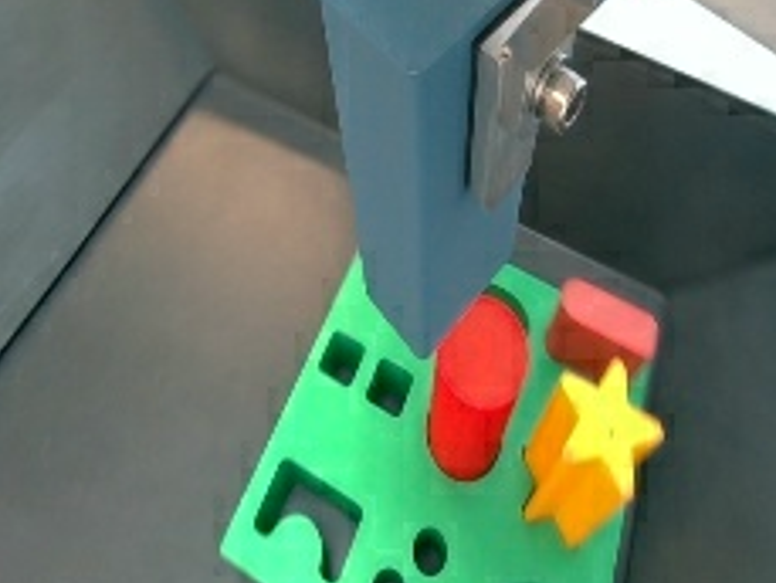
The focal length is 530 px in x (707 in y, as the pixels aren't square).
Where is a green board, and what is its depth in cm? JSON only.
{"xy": [374, 479], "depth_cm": 35.0}
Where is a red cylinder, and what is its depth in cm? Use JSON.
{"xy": [482, 364], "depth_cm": 28.0}
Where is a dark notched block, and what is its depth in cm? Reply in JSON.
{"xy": [408, 11], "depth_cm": 11.6}
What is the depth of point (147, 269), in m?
0.467
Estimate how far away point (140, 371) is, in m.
0.427
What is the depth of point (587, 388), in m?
0.276
